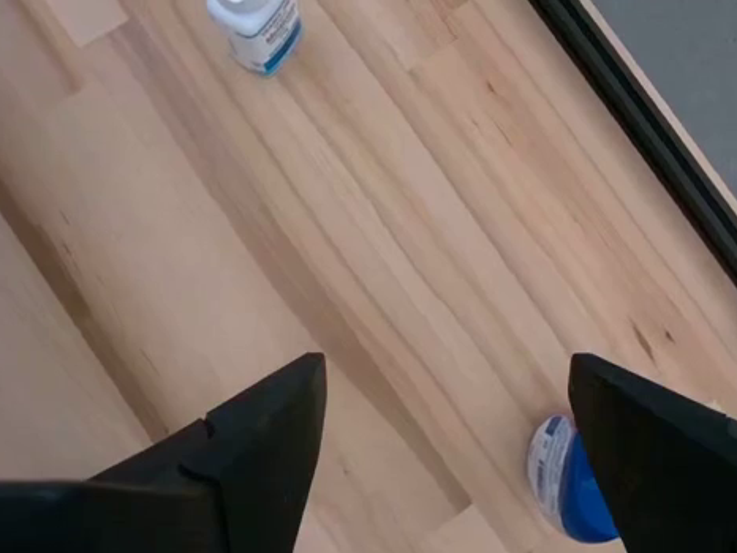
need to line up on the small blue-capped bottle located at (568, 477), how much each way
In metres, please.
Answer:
Just 0.079 m right and 0.145 m down.
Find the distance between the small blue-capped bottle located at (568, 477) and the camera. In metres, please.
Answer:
It's roughly 0.285 m from the lens.
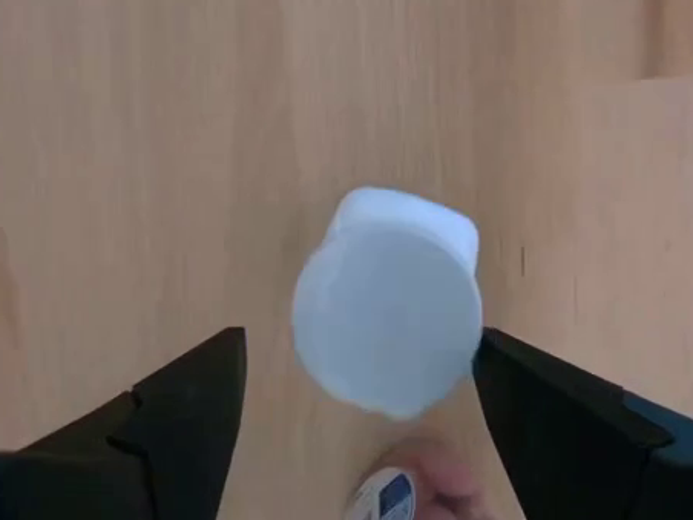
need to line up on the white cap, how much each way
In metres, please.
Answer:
Just 0.004 m right and 0.010 m up.
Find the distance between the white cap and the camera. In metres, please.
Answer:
It's roughly 0.105 m from the lens.
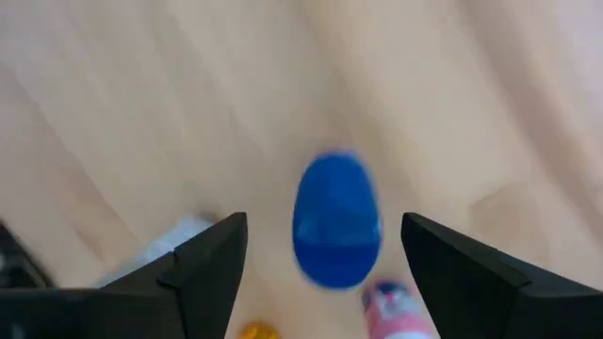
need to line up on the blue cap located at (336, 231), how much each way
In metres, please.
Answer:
Just 0.006 m right and 0.017 m down.
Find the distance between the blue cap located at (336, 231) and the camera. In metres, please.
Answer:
It's roughly 0.135 m from the lens.
